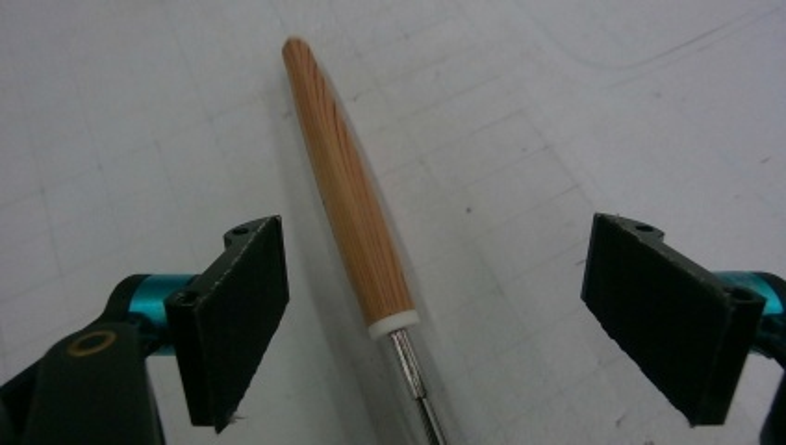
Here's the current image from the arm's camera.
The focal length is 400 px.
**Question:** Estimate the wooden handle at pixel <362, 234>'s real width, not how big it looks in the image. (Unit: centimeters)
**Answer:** 1.5 centimeters, roughly.

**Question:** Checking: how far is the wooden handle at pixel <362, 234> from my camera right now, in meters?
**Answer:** Around 0.127 meters.

